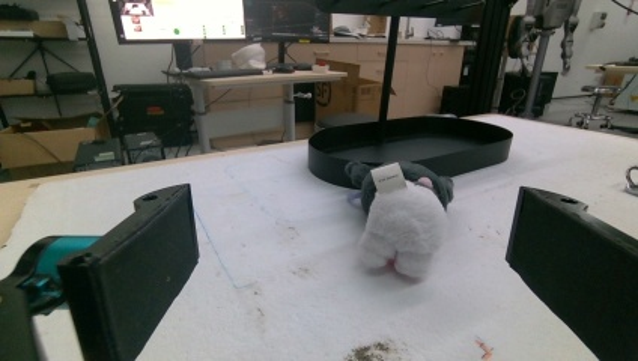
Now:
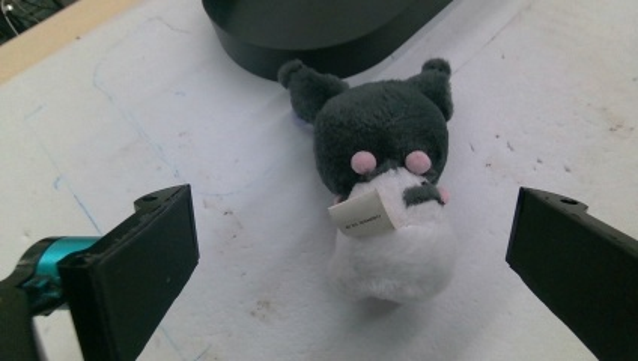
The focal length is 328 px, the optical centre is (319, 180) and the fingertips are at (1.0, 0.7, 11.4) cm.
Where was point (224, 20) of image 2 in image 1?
[320, 148]
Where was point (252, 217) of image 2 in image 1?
[307, 232]
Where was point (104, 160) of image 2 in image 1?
[217, 197]
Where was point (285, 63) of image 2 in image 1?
[350, 162]
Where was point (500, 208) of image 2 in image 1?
[489, 255]
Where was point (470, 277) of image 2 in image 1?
[465, 283]
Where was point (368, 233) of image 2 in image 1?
[390, 187]
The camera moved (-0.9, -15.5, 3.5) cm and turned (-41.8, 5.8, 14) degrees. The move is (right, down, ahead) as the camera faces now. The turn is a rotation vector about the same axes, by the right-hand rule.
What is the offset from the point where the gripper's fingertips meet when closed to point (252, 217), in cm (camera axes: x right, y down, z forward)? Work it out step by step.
In image 1: (307, 232)
Lens distortion: small
With the camera's turn undone = (307, 232) rotated by (41.8, -5.8, -14) degrees = (249, -22)
Disparity in y = -22 − 217 = -239 px
Pixels from centre = -22 − 180 = -202 px
Depth = (focal length × move down − pixels from centre × move ahead) ÷ disparity = (328 × (-15.5) − (-202) × 3.5) ÷ (-239) = (-5084 − (-707)) ÷ (-239) = -4377 ÷ (-239) = 18.3 cm
Right of the camera = (x − centre x) × depth ÷ focal length = (252 − 319) × 18.3 ÷ 328 = -3.7 cm
Down from the camera = (y − centre y) × depth ÷ focal length = (217 − 180) × 18.3 ÷ 328 = 2.1 cm
Offset = (right, down, depth) − fingertips = (-3.7, 2.1, 18.3) − (1.0, 0.7, 11.4) = (-4.7, 1.4, 6.9) cm
Is that point where the fingertips would close? no
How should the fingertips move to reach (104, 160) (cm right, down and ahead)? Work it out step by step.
In image 1: (217, 197)
Lens distortion: small
With the camera's turn undone = (217, 197) rotated by (41.8, -5.8, -14) degrees = (121, -44)
Disparity in y = -44 − 160 = -204 px
Pixels from centre = -44 − 180 = -224 px
Depth = (focal length × move down − pixels from centre × move ahead) ÷ disparity = (328 × (-15.5) − (-224) × 3.5) ÷ (-204) = (-5084 − (-784)) ÷ (-204) = -4300 ÷ (-204) = 21.1 cm
Right of the camera ≈ -14.0 cm
Down from the camera ≈ -1.3 cm
Offset = (right, down, depth) − fingertips = (-14.0, -1.3, 21.1) − (1.0, 0.7, 11.4) = (-15.0, -2.0, 9.7) cm
Is that point where the fingertips would close? no
